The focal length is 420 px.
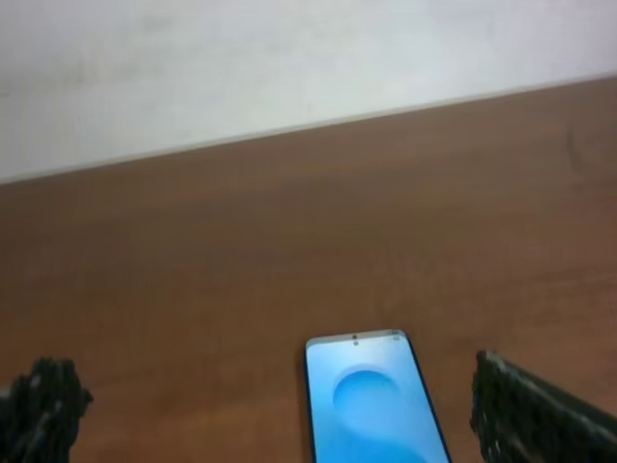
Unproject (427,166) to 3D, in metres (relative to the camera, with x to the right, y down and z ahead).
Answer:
(0.140, -0.077, 0.505)

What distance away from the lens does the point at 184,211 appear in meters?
0.465

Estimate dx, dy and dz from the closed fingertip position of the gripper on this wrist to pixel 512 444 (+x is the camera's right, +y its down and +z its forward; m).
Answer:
(0.048, 0.008, -0.010)

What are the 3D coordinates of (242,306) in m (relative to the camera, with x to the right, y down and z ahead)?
(-0.055, 0.062, 0.344)

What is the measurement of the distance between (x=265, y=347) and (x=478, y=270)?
18.9 centimetres

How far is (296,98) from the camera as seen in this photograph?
594mm

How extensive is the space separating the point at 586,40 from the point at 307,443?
2.283 feet

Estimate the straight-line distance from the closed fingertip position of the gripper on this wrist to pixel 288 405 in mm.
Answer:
193

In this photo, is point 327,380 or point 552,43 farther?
point 552,43

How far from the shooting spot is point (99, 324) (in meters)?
0.336

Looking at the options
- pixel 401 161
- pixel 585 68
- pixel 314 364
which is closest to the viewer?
pixel 314 364

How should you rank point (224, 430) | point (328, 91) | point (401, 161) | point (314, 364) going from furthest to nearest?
point (328, 91) → point (401, 161) → point (314, 364) → point (224, 430)

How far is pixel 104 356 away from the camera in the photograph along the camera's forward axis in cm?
31.0

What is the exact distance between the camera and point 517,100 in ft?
2.083

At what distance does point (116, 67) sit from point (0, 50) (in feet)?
0.439

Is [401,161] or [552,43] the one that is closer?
[401,161]

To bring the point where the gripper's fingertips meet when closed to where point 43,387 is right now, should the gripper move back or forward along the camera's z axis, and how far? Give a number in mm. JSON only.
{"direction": "back", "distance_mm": 18}

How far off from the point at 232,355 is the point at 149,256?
6.19 inches

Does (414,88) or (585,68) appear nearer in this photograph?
(414,88)

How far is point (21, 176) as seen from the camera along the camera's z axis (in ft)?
1.865

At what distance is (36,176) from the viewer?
0.569m

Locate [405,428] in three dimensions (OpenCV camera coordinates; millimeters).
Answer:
(57, 117, 250)

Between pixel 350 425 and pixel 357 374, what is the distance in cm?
3.5

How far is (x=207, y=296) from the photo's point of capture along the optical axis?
356mm

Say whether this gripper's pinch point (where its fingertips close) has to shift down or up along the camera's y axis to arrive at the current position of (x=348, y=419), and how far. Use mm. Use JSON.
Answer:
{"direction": "down", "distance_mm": 81}

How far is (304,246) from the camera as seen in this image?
0.401 meters

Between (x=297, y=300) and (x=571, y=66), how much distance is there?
0.599m
